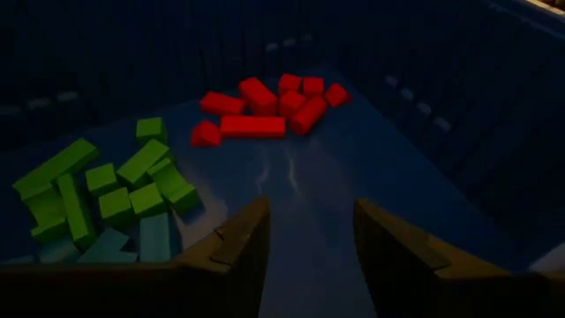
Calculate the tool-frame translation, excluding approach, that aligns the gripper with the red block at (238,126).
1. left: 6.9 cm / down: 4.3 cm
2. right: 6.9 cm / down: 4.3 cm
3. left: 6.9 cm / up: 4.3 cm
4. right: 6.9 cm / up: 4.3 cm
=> 1
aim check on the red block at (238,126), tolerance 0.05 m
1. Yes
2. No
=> 2
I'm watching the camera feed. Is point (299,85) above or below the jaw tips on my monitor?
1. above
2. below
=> 1
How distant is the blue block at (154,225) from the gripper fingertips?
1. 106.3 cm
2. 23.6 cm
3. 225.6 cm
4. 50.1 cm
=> 2
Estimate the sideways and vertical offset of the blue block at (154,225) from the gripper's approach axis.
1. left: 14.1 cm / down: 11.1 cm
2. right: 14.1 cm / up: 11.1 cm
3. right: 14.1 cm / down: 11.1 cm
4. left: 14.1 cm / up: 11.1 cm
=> 1
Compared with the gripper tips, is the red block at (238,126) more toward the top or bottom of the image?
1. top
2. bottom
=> 1
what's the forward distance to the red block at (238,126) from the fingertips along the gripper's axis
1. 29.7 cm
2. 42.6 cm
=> 1
